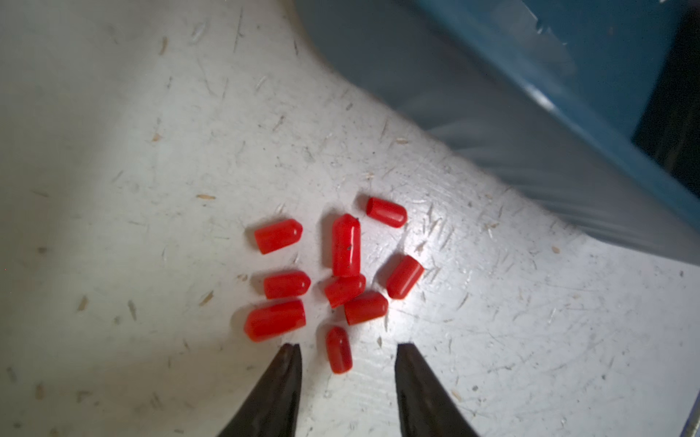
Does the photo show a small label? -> No.
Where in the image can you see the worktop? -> (152,181)
